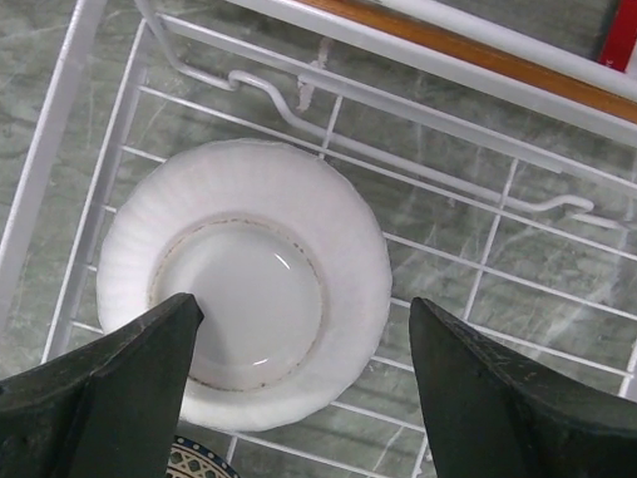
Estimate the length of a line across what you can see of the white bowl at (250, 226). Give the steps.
Real size ~ 9.2 cm
Edge pixels: (152, 173), (344, 388)
Size in pixels = sqrt((344 - 152)**2 + (388 - 173)**2) = 288 px
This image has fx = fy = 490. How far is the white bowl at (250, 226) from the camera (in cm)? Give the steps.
Depth = focal length * real size / size in pixels = 490 * 9.2 / 288 = 15.7 cm
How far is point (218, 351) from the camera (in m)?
0.156
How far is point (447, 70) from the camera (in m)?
0.158
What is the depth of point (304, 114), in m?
0.259
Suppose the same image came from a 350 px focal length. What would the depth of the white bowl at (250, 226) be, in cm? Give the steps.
Depth = focal length * real size / size in pixels = 350 * 9.2 / 288 = 11.2 cm
